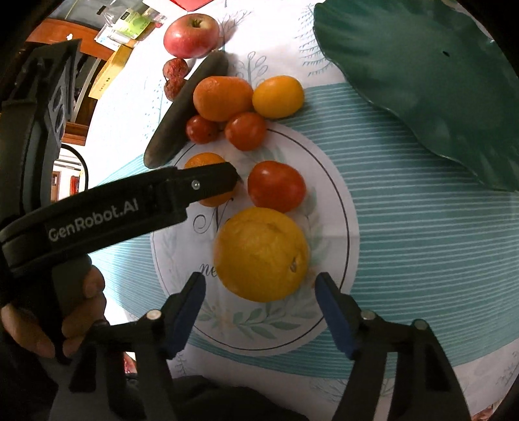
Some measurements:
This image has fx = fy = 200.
Operator: Ranking the large yellow orange at (262,253) and the dark cucumber at (170,138) by distance from the camera, which comes out farther?
Robot: The dark cucumber.
Operator: What gripper opening do I need for the large yellow orange at (262,253)? I need it in inches. Roughly is fine.
Robot: 2 inches.
Operator: In the actual world, the large yellow orange at (262,253) is how far from the dark cucumber at (170,138)? I need it in inches. Roughly is fine.
Robot: 5 inches.
